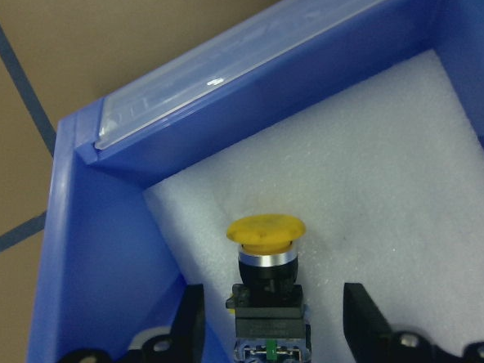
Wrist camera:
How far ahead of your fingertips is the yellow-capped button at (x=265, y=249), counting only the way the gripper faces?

Projected onto the approach axis, the distance from the fingertips to the yellow-capped button at (x=265, y=249) comes to 0.027 metres.

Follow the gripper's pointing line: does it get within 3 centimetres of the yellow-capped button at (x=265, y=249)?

yep

